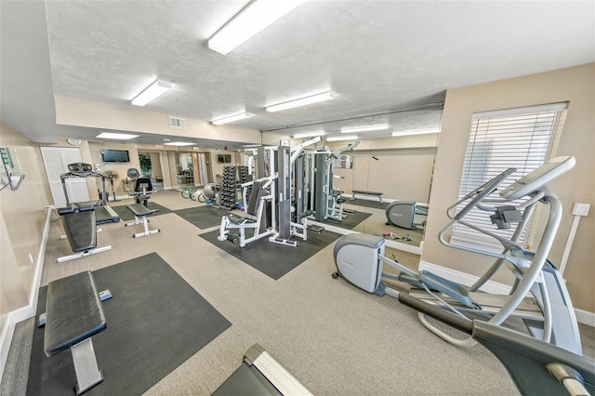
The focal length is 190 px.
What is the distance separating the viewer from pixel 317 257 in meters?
3.22

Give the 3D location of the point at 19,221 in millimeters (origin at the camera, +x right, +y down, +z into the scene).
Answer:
(-3420, 291, 2340)

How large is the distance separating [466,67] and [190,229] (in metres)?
5.31

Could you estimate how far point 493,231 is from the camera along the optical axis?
2.39 m

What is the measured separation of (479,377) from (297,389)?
56.6 inches

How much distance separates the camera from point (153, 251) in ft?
11.0

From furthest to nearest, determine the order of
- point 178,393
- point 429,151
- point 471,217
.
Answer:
point 429,151, point 471,217, point 178,393

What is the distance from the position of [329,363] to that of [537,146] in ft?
9.94

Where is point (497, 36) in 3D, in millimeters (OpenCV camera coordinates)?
(1511, -1216, 1437)

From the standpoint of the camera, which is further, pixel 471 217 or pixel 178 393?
pixel 471 217

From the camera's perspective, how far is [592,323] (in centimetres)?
193

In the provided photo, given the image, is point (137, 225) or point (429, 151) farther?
point (137, 225)

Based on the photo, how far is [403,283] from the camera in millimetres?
2539

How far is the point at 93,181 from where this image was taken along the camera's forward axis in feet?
21.4

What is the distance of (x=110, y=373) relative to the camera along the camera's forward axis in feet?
4.78

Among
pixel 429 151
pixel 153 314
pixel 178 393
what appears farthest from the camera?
pixel 429 151

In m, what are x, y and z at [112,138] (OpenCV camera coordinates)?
(-4.98, -1.61, 5.12)

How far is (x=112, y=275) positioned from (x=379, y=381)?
3418mm

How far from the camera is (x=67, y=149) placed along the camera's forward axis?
587 centimetres

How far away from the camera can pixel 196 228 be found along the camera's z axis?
14.9 feet

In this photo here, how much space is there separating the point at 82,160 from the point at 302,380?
8.78 meters

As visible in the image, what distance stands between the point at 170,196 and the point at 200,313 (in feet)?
24.7

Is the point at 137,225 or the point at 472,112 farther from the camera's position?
the point at 137,225
